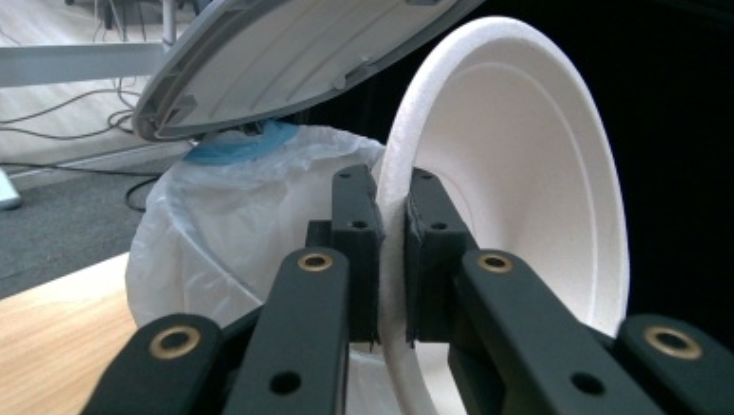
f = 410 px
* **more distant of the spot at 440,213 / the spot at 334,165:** The spot at 334,165
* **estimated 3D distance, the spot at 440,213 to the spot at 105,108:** 2337 mm
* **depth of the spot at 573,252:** 199 mm
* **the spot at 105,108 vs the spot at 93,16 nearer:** The spot at 105,108
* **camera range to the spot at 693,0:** 821 mm
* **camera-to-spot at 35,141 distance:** 1653 mm
